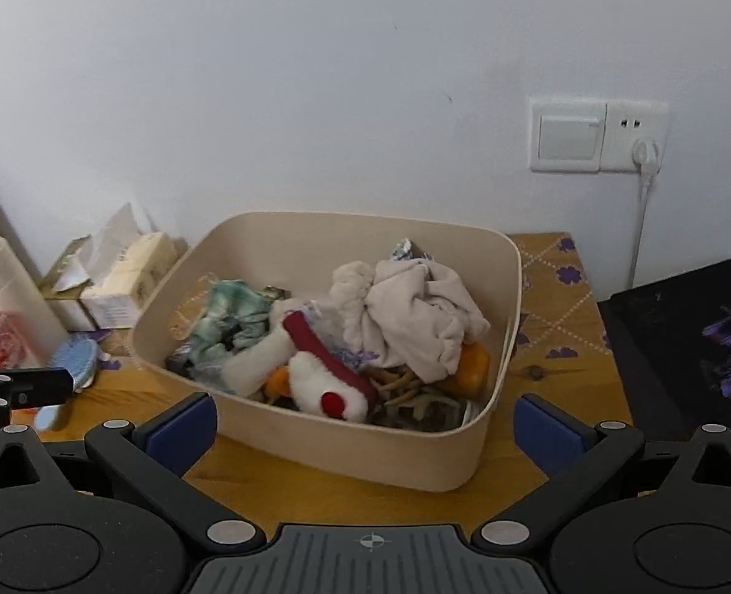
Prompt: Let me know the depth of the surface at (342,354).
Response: 32.6 centimeters.

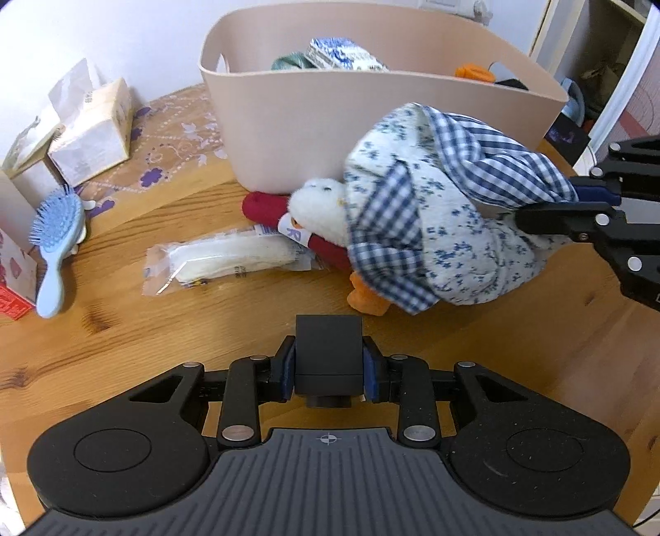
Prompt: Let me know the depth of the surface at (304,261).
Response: 19.9 centimeters.

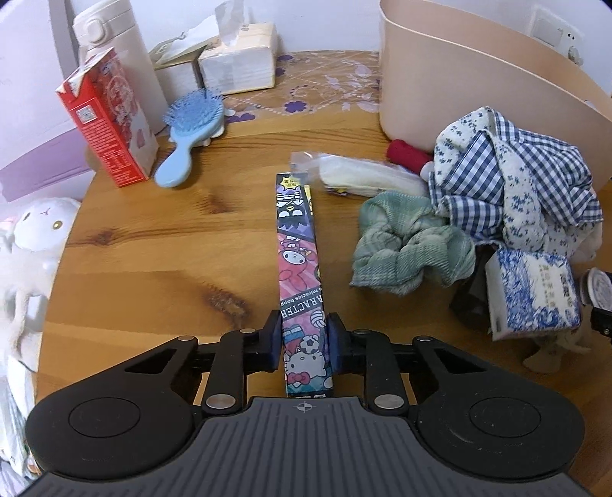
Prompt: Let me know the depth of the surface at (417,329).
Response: 15.7 centimeters.

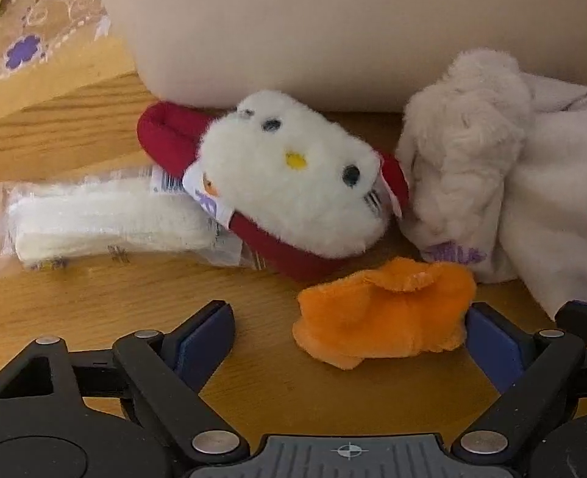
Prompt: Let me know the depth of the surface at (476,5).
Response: 11.7 centimeters.

